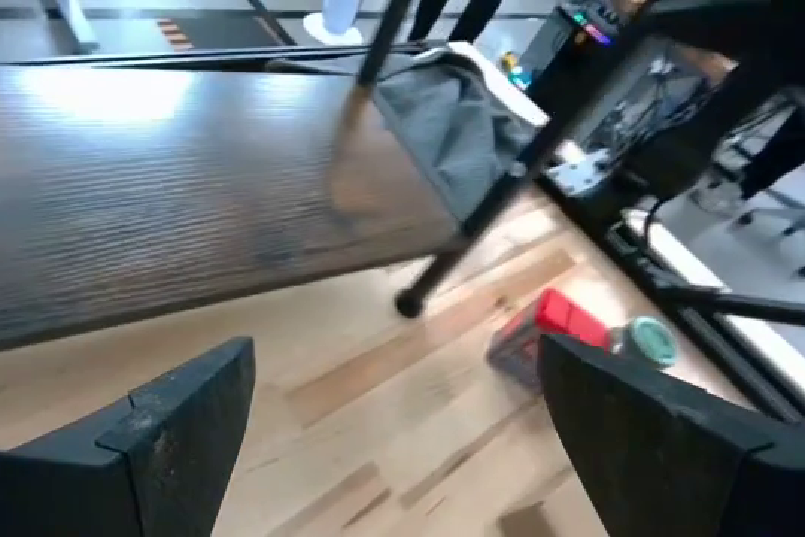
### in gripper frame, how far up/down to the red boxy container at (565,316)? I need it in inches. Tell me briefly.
Shift 4.7 inches down.

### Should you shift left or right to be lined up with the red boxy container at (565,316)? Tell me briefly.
I'd say right.

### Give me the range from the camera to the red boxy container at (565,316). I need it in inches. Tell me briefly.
Close to 16.1 inches.

